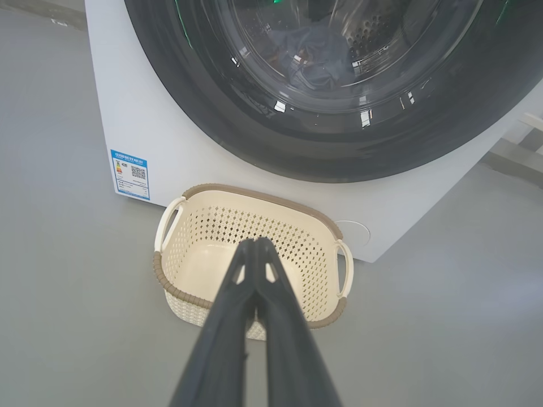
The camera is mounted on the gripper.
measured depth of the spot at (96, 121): 66.0 cm.
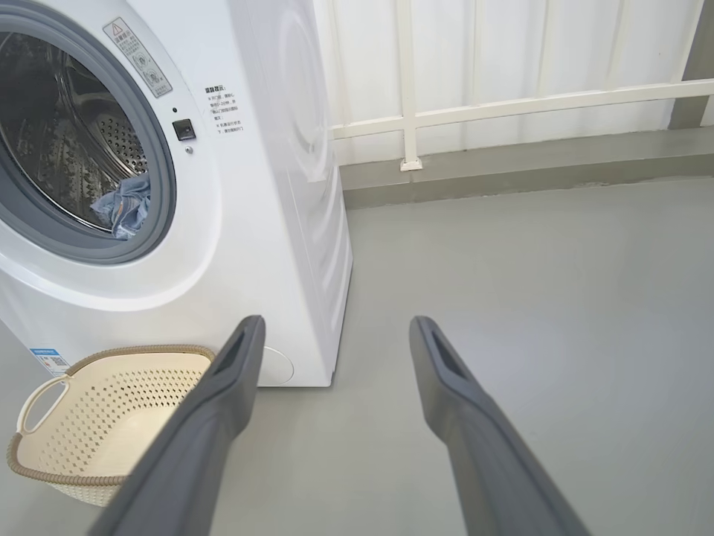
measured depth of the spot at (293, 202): 46.0 cm.
